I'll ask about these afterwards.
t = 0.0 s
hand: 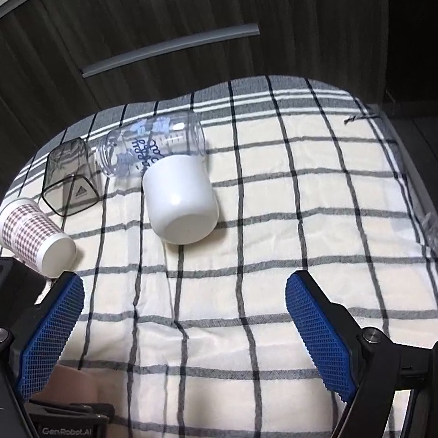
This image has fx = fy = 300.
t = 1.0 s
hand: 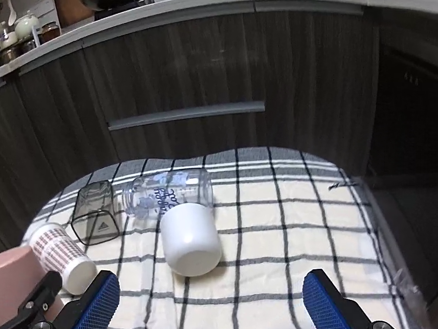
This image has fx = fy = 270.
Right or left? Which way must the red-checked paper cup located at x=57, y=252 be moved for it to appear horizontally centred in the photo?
Right.
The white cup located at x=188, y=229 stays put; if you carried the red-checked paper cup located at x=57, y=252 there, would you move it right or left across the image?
Right.
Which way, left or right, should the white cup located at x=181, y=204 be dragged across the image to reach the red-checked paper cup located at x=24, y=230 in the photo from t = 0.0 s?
Left.
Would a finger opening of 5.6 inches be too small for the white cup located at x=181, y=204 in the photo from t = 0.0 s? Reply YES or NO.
NO.
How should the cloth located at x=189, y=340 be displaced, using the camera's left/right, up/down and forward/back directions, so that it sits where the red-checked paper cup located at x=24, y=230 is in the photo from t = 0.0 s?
Left: 7.1 inches, up: 3.3 inches and forward: 2.5 inches.
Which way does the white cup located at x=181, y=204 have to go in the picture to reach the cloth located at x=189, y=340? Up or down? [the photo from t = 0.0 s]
Down.
